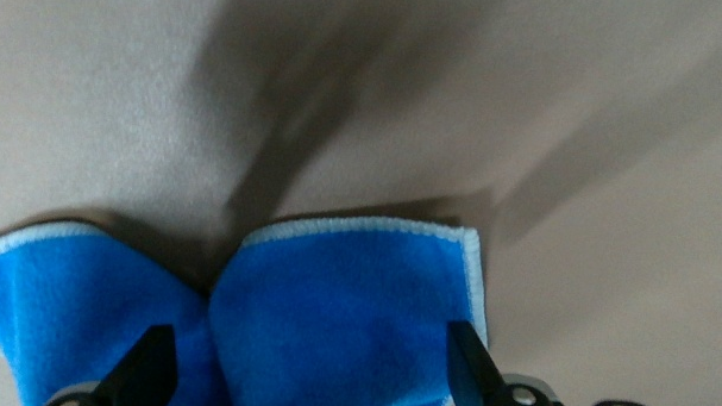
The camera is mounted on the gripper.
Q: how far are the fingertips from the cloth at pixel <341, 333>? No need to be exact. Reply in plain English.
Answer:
Measured at the fingertips, my distance to the cloth at pixel <341, 333> is 1 centimeter.
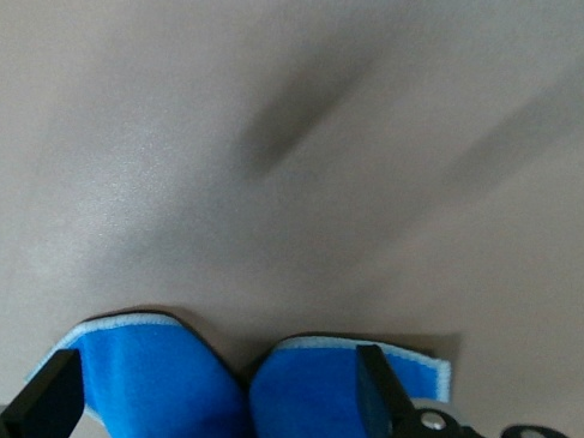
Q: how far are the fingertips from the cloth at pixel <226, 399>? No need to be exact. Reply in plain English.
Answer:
Measured at the fingertips, my distance to the cloth at pixel <226, 399> is 9 centimeters.
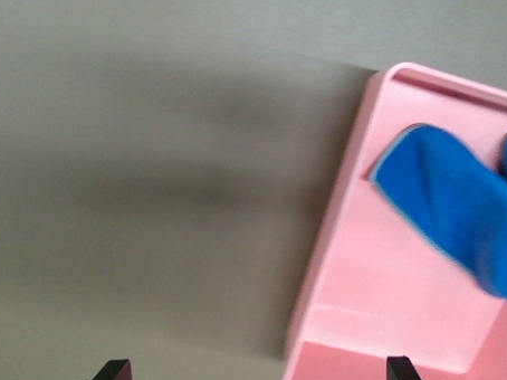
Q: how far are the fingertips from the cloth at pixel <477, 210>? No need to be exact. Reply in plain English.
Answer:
Measured at the fingertips, my distance to the cloth at pixel <477, 210> is 32 centimeters.
